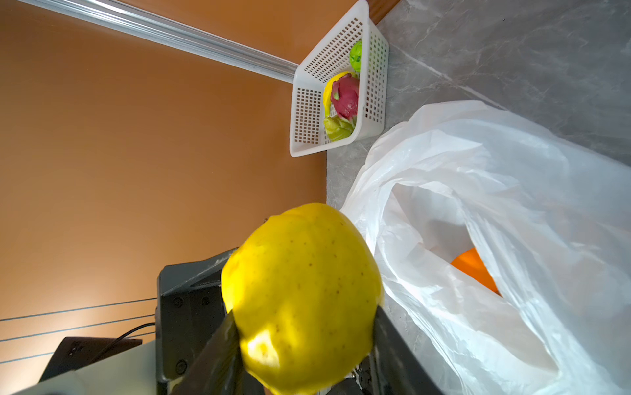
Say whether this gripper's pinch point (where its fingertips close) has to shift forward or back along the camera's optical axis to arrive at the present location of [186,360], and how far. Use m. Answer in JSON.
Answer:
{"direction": "forward", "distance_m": 0.059}

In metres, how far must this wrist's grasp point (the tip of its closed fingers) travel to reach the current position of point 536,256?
0.162

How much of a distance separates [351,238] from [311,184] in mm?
659

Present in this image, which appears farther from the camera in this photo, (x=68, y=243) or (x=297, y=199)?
(x=297, y=199)

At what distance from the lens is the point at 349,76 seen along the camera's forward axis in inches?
20.56

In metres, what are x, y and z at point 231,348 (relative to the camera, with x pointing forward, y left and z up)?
(0.076, 0.026, -0.051)

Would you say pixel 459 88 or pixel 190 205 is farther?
pixel 190 205

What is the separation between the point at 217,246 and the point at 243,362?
0.573 meters

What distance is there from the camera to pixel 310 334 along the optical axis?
0.074 metres

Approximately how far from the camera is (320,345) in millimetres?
73

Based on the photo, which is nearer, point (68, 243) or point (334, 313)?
point (334, 313)

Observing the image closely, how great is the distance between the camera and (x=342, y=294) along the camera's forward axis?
7.9 centimetres

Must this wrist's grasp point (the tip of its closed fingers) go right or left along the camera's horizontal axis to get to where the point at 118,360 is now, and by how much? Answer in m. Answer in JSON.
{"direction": "left", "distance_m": 0.122}

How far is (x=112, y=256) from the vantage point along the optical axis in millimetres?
496

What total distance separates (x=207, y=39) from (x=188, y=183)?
370 millimetres

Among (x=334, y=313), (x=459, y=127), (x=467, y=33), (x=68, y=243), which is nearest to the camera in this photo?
(x=334, y=313)

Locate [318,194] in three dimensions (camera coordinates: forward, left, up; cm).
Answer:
(76.0, -3.6, -1.0)

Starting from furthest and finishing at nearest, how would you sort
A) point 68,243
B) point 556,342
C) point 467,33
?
point 68,243
point 467,33
point 556,342

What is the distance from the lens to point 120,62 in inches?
20.90

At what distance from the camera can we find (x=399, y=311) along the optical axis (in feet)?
1.432

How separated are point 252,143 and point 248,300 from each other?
2.068 ft

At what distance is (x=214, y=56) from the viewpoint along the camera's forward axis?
0.626 meters

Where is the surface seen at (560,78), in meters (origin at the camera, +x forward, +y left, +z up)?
(0.259, -0.296, 0.124)

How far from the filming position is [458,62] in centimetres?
36.2

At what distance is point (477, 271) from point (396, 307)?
218 millimetres

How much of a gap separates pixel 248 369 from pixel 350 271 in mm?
48

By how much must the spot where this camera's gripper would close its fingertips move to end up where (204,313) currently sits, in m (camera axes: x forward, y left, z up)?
(0.081, 0.081, -0.040)
